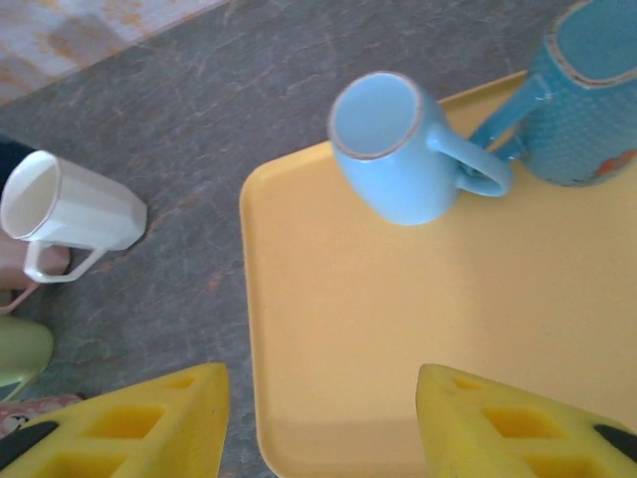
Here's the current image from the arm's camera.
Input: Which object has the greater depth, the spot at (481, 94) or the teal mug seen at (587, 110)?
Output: spot at (481, 94)
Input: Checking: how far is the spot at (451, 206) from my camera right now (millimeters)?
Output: 297
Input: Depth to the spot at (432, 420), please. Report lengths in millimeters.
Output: 81
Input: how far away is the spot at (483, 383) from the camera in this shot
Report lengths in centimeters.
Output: 7.8
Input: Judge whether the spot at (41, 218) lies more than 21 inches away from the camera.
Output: no
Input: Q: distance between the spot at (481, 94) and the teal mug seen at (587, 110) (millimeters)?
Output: 123
